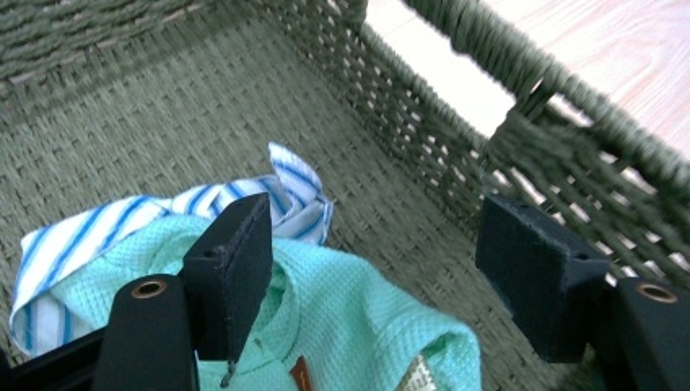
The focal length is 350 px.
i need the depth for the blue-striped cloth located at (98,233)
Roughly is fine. 16 centimeters or so.
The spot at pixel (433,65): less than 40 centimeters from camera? yes
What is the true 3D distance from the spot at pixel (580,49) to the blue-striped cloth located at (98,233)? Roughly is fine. Approximately 33 centimeters.
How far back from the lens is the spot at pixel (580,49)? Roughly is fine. 27 centimeters, roughly.
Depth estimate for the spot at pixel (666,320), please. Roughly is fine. Its depth is about 6 centimeters.
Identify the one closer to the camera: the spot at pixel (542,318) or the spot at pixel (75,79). The nearer one is the spot at pixel (542,318).
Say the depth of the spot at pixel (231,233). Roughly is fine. Around 8 centimeters.
